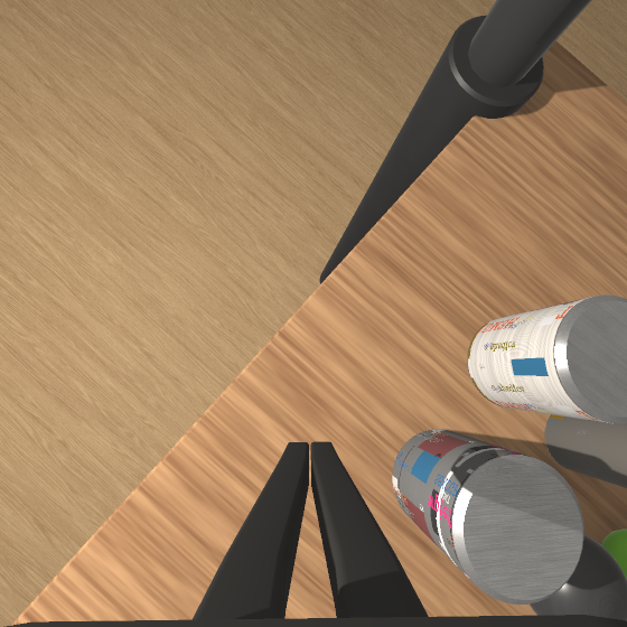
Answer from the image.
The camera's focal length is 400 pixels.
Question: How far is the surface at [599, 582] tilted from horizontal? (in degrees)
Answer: 24 degrees.

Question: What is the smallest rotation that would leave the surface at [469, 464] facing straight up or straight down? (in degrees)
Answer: 90 degrees.

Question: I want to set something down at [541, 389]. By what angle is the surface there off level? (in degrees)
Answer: 90 degrees.

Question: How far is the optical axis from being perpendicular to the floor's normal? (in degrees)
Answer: 79 degrees.

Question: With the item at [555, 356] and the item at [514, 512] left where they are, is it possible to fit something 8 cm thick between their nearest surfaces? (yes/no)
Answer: No.

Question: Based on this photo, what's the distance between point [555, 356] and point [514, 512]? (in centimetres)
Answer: 9 cm.

